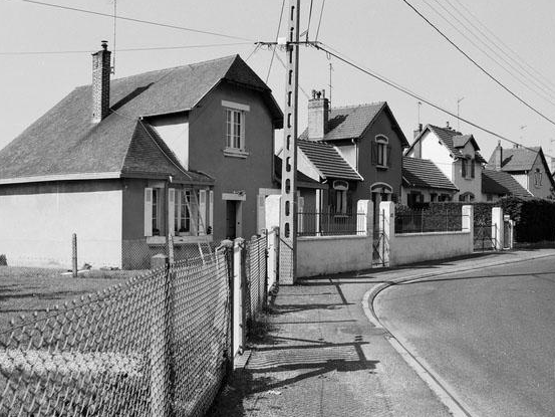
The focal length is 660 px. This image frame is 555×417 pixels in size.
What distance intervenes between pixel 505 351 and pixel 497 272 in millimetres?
13108

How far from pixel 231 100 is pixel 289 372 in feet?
59.3

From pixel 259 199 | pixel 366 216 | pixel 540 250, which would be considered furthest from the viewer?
pixel 540 250

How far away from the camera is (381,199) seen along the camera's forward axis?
37610 millimetres

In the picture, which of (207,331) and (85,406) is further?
(207,331)

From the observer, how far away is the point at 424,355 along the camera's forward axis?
29.0ft

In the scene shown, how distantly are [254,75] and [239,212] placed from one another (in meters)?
5.29

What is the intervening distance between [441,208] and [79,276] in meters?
24.0

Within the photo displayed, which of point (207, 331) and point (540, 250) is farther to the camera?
point (540, 250)

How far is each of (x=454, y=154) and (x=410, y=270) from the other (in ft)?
88.1

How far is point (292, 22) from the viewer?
16345 mm

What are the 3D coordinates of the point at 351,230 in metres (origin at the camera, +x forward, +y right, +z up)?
(21.76, 2.45, -0.73)

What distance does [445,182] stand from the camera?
149 ft

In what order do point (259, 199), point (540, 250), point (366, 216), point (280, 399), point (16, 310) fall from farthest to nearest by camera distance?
point (540, 250)
point (259, 199)
point (366, 216)
point (16, 310)
point (280, 399)

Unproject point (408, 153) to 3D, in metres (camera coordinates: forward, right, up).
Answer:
(50.50, 10.13, 4.25)

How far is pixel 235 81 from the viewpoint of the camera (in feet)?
79.8

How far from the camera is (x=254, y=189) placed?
25.9 m

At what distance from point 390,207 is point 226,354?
17081 millimetres

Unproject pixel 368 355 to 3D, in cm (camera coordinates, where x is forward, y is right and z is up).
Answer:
(872, 120, -193)

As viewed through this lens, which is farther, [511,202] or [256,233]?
[511,202]

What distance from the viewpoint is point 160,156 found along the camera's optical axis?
22.4 meters

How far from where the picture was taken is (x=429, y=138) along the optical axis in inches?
1924

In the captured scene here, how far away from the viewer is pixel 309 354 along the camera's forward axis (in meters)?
8.63
